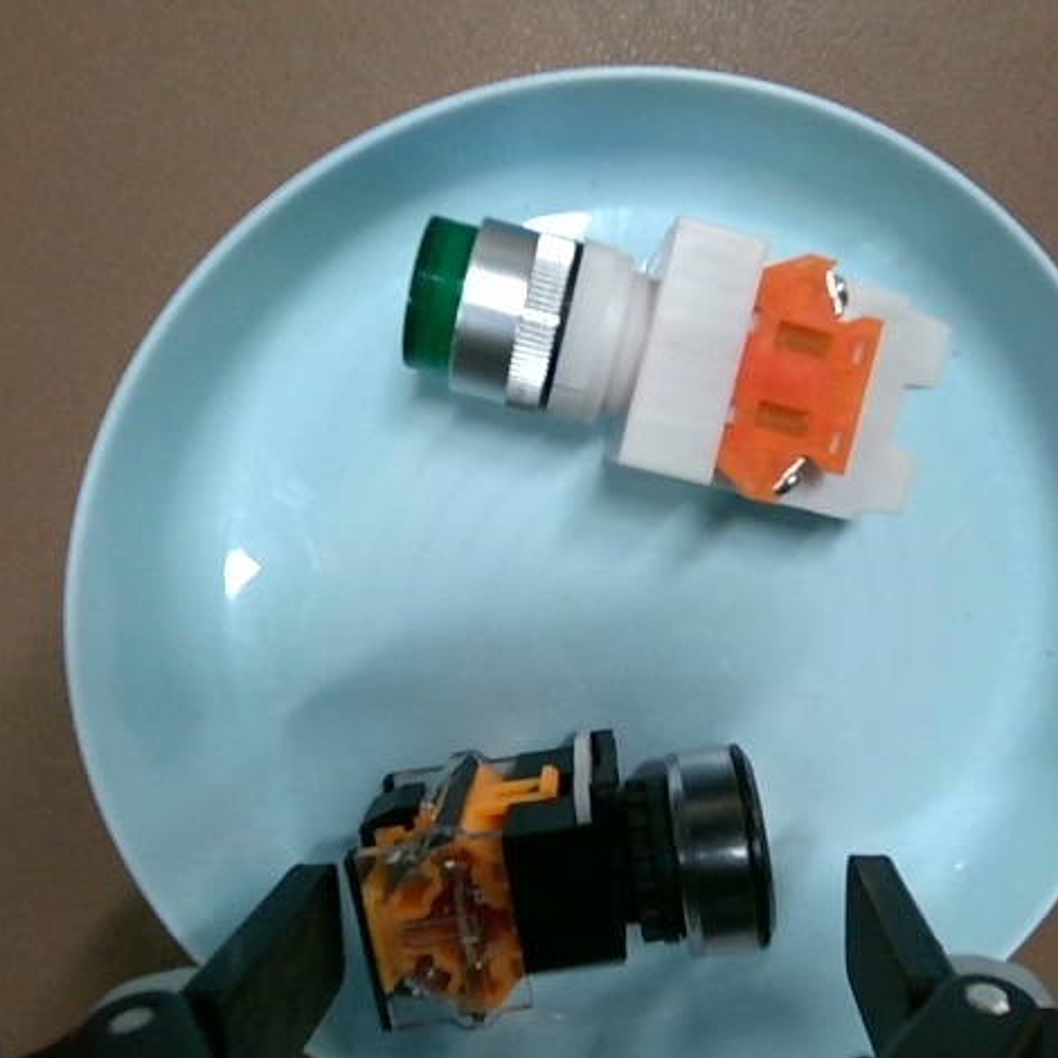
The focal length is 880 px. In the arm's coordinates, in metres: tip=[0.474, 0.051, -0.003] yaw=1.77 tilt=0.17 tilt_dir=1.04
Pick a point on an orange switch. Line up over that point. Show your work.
Orange switch: pixel (568, 883)
Spot straight below the gripper: (600, 879)
Error right in the picture ≈ -0.006 m
Error up in the picture ≈ 0.014 m
Picture right, in the arm's axes = (cos(yaw), sin(yaw)) = (cos(1.77), sin(1.77)) = (-0.198, 0.980)
Picture up, in the arm's axes = (-sin(yaw), cos(yaw)) = (-0.980, -0.198)
Move = error right * picture right + error up * picture up = -0.006 * (-0.198, 0.980) + 0.014 * (-0.980, -0.198) = (-0.013, -0.009) m
Goal = tip + move = (0.474, 0.051) + (-0.013, -0.009) = (0.461, 0.042) m
Distance to move = sqrt((-0.013)^2 + (-0.009)^2) = 0.016 m
Lined up to begin with (within 0.02 m)? 0.016 < 0.02, so yes
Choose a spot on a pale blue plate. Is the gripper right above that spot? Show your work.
Pale blue plate: pixel (1007, 676)
Spot straight below the gripper: (600, 879)
Error right in the picture ≈ 0.082 m
Error up in the picture ≈ 0.032 m
Picture right, in the arm's axes = (cos(yaw), sin(yaw)) = (cos(1.77), sin(1.77)) = (-0.198, 0.980)
Picture up, in the arm's axes = (-sin(yaw), cos(yaw)) = (-0.980, -0.198)
Move = error right * picture right + error up * picture up = 0.082 * (-0.198, 0.980) + 0.032 * (-0.980, -0.198) = (-0.048, 0.074) m
Goal = tip + move = (0.474, 0.051) + (-0.048, 0.074) = (0.426, 0.125) m
Distance to move = sqrt((-0.048)^2 + 0.074^2) = 0.088 m
Lined up (within 0.02 m)? 0.088 >= 0.02, so no
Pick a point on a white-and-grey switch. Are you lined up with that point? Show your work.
White-and-grey switch: pixel (669, 372)
Spot straight below the gripper: (600, 879)
Error right in the picture ≈ 0.012 m
Error up in the picture ≈ 0.094 m
Picture right, in the arm's axes = (cos(yaw), sin(yaw)) = (cos(1.77), sin(1.77)) = (-0.198, 0.980)
Picture up, in the arm's axes = (-sin(yaw), cos(yaw)) = (-0.980, -0.198)
Move = error right * picture right + error up * picture up = 0.012 * (-0.198, 0.980) + 0.094 * (-0.980, -0.198) = (-0.094, -0.007) m
Goal = tip + move = (0.474, 0.051) + (-0.094, -0.007) = (0.380, 0.044) m
Distance to move = sqrt((-0.094)^2 + (-0.007)^2) = 0.094 m
Lined up (within 0.02 m)? 0.094 >= 0.02, so no
